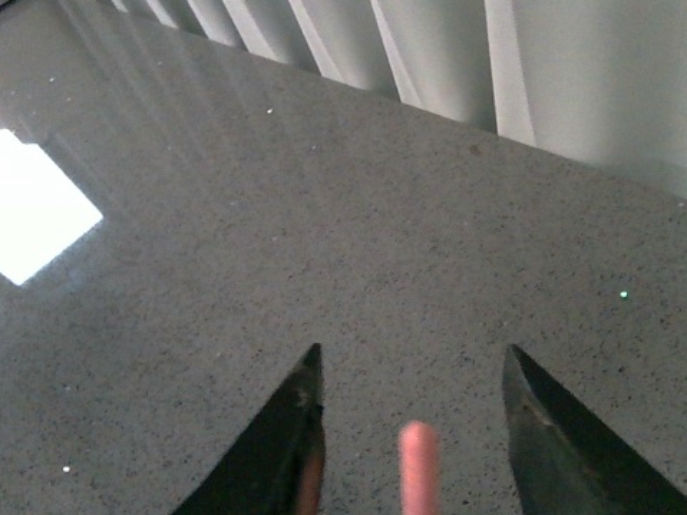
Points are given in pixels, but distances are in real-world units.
line length point (266, 132) to point (588, 380): 41.8 centimetres
depth reading for point (475, 357): 38.5 centimetres
lens-to-point (588, 380) distance: 35.1 centimetres
camera range to point (165, 224): 57.7 centimetres
depth of point (217, 494): 6.6 centimetres
point (266, 132) minus point (600, 435) depth: 54.7 centimetres
Distance (point (165, 224), point (600, 435)): 54.8 centimetres
lens-to-point (429, 251) distance: 45.1 centimetres
